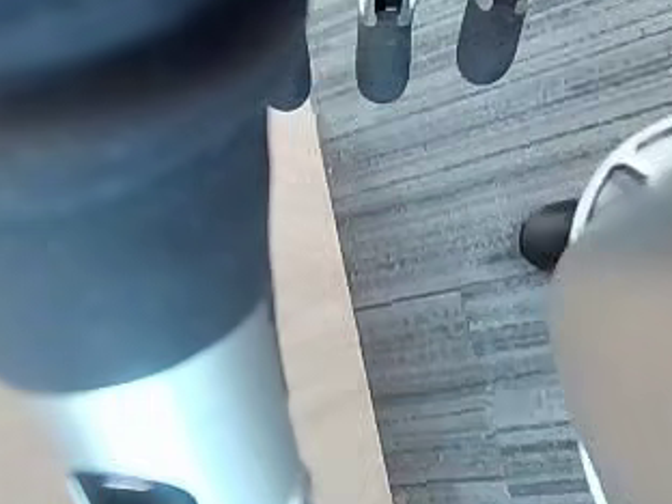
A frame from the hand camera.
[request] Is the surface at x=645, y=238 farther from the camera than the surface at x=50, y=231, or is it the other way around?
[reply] The surface at x=645, y=238.
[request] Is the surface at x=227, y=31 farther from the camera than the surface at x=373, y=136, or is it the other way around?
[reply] The surface at x=373, y=136.
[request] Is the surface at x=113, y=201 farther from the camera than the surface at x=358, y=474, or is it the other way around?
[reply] The surface at x=358, y=474.
